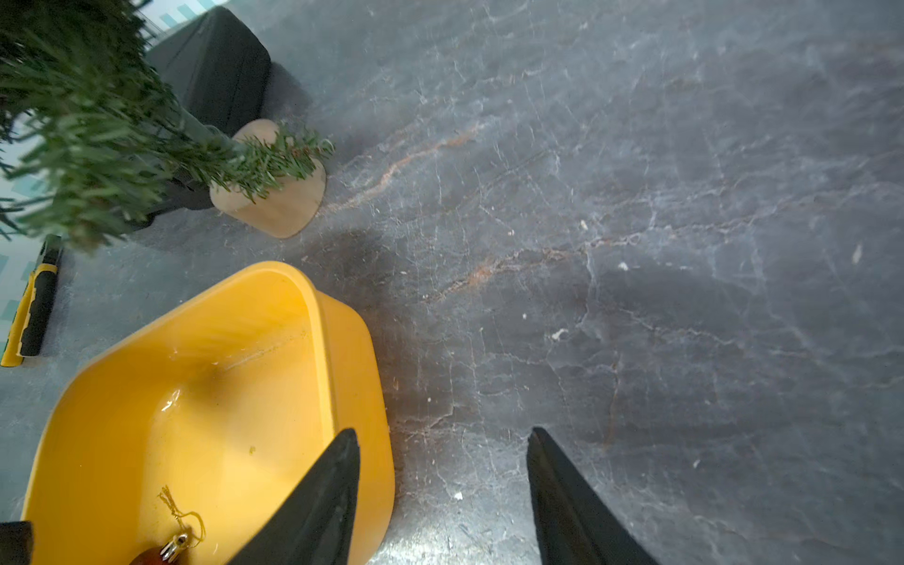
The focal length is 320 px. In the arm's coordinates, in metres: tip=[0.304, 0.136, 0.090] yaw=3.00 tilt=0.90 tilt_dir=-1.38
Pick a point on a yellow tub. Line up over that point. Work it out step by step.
Yellow tub: pixel (212, 407)
Going straight down, the gripper lands at: (506, 433)
Error right in the image ≈ -0.233 m
Error up in the image ≈ 0.010 m
Image right, in the arm's axes = (cos(yaw), sin(yaw)) = (cos(3.00), sin(3.00)) = (-0.990, 0.141)
Image up, in the arm's axes = (-sin(yaw), cos(yaw)) = (-0.141, -0.990)
Move = error right · image right + error up · image up = -0.233 · (-0.990, 0.141) + 0.010 · (-0.141, -0.990) = (0.229, -0.043) m
Goal = tip + move = (0.304, 0.136) + (0.229, -0.043) = (0.533, 0.093) m
Distance to move = √(0.229² + (-0.043)²) = 0.233 m
Lined up before the move (within 0.02 m)? 0.233 ≥ 0.02, so no
